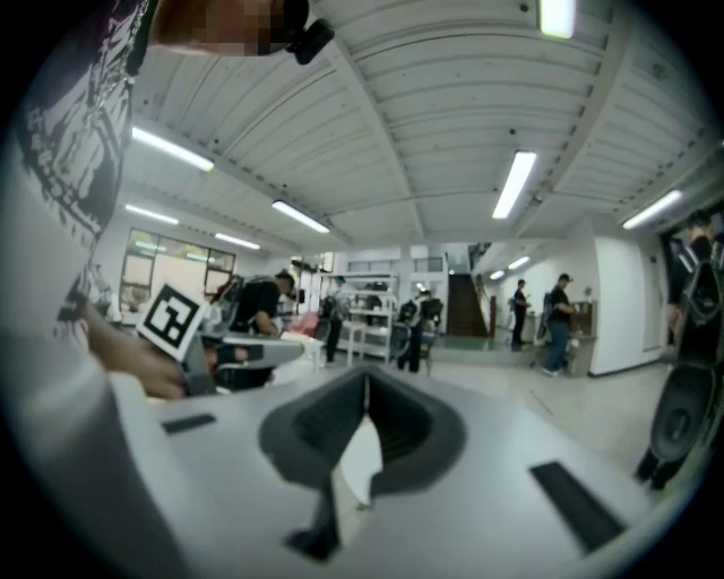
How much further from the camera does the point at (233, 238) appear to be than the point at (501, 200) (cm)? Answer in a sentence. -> The distance from the camera to the point at (233, 238) exceeds that to the point at (501, 200) by 211 centimeters.
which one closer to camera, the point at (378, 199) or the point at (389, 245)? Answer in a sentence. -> Of the point at (378, 199) and the point at (389, 245), the shallower in depth is the point at (378, 199).
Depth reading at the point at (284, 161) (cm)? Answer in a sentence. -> In this image, the depth of the point at (284, 161) is roughly 174 centimeters.
